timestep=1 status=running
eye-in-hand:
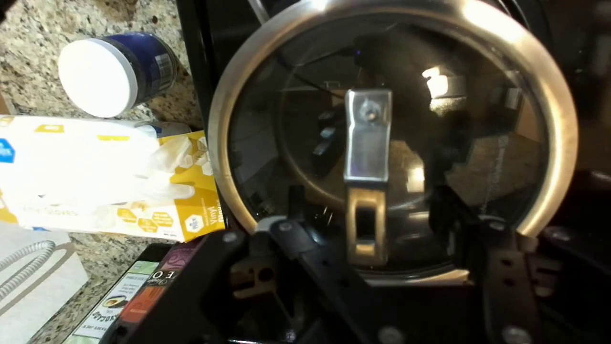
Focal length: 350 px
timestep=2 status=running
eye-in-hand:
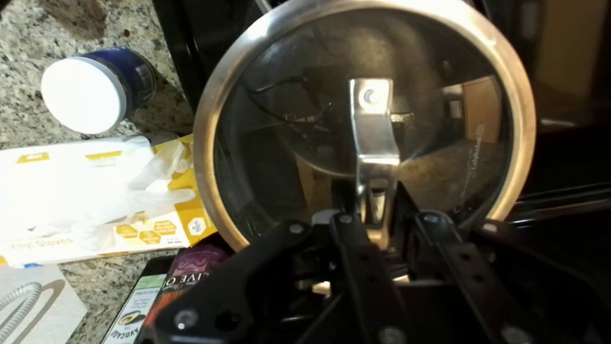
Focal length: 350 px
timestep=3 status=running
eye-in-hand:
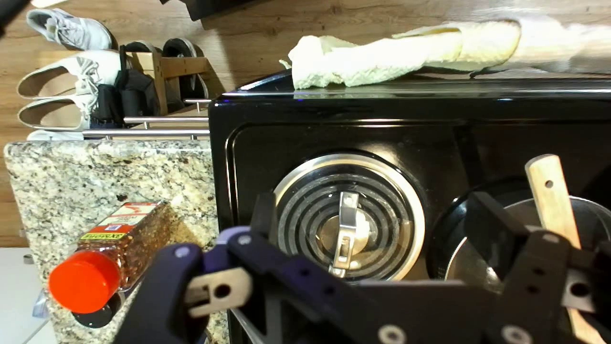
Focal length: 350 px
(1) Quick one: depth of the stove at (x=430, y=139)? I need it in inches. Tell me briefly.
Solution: Around 14.8 inches.
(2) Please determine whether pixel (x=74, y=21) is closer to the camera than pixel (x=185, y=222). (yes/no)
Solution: no
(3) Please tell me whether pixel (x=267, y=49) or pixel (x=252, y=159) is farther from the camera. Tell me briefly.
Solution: Farther: pixel (x=267, y=49)
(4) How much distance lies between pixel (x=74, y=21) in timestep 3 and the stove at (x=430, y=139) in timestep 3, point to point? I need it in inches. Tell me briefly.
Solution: Estimated: 51.6 inches.
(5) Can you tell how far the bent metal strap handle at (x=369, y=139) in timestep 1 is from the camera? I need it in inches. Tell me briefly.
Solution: Close to 5.7 inches.
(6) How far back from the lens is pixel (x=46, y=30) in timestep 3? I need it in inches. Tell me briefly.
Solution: About 45.8 inches from the camera.
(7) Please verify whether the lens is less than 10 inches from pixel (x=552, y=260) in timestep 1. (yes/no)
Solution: yes
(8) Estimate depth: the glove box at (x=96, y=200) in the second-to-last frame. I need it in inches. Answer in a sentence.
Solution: That's 14.6 inches.
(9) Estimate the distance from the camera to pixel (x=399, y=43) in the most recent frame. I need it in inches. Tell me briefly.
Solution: 16.4 inches, roughly.
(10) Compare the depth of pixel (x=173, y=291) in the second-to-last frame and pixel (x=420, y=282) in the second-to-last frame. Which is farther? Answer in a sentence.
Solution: The farther one is pixel (x=173, y=291) in the second-to-last frame.
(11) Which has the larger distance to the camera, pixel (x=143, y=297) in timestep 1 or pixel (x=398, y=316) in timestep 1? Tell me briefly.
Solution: pixel (x=143, y=297) in timestep 1
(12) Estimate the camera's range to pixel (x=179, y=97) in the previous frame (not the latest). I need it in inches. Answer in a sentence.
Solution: The camera is 15.1 inches from pixel (x=179, y=97) in the previous frame (not the latest).
